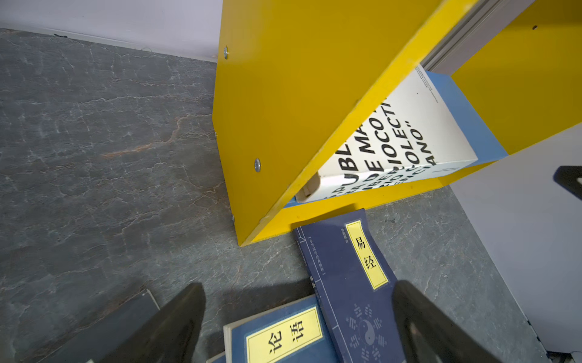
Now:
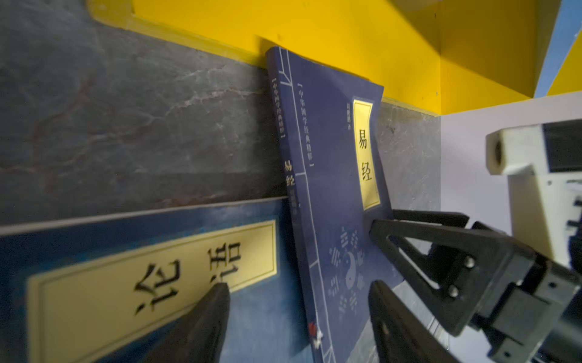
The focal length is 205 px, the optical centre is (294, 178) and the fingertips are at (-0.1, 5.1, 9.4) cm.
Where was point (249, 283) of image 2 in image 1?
[310, 342]
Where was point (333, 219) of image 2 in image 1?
[346, 300]
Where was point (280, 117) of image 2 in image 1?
[303, 256]
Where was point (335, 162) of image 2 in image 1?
[340, 266]
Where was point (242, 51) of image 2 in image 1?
[284, 232]
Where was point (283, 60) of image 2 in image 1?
[299, 232]
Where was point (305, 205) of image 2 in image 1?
[324, 296]
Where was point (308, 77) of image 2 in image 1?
[313, 231]
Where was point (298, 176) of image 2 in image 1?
[316, 282]
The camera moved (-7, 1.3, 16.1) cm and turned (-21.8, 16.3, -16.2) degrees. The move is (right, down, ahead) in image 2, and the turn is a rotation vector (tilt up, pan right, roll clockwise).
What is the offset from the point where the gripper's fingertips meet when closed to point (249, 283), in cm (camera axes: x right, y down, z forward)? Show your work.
In image 1: (310, 342)
Lens distortion: small, but non-square pixels can throw off triangulation
Estimated depth ≈ 10.4 cm
Right of the camera ≈ -2.3 cm
Down from the camera ≈ 5.0 cm
Offset = (right, down, depth) - fingertips = (-2.3, 5.0, 10.4) - (-0.1, 5.1, 9.4) = (-2.2, -0.1, 1.0) cm
Between the fingers? maybe
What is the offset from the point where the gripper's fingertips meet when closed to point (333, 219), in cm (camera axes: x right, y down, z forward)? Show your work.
In image 1: (346, 300)
Lens distortion: small
Without the rotation = (346, 300) rotated by (21.8, -16.3, 16.2) degrees = (263, 210)
Parallax in x = 263 - 333 = -70 px
Pixels from centre = 263 - 294 = -31 px
Depth = (focal length × move right - pixels from centre × move ahead) / parallax = (205 × (-7) - (-31) × 16.1) / (-70) = (-1435 - (-499.1)) / (-70) = -935.9 / (-70) = 13.4 cm
Right of the camera ≈ 2.5 cm
Down from the camera ≈ 2.5 cm
Offset = (right, down, depth) - fingertips = (2.5, 2.5, 13.4) - (-0.1, 5.1, 9.4) = (2.6, -2.6, 4.0) cm
Between the fingers? no
